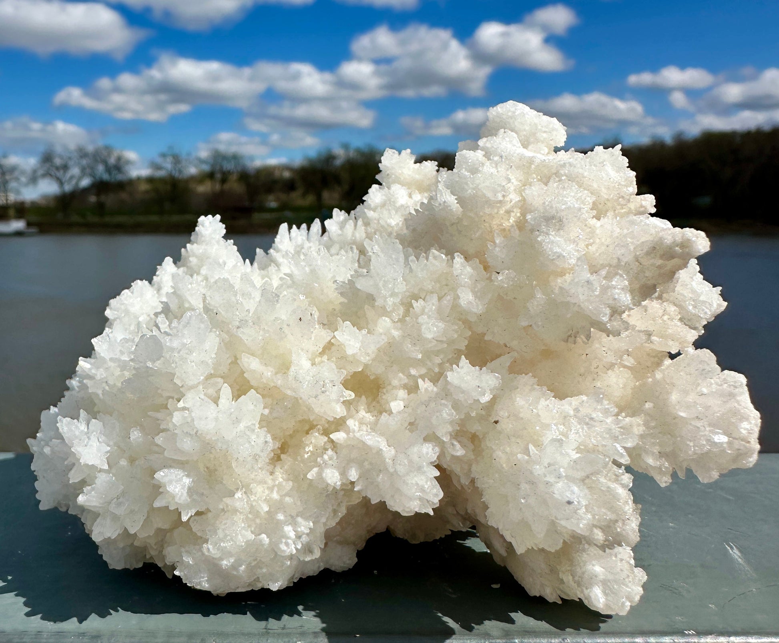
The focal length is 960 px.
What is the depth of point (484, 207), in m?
0.165
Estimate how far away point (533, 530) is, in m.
0.153
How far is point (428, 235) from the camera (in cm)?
17.8
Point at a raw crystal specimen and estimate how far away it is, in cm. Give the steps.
Location: (406, 381)
Opposite edges: (35, 457), (722, 304)
Apparent span = √((722 - 35)² + (457 - 304)²) = 704 px
True span ≈ 12.0 cm
Depth = focal length · true span / apparent span = 960 · 12.0 / 704 = 16.4 cm
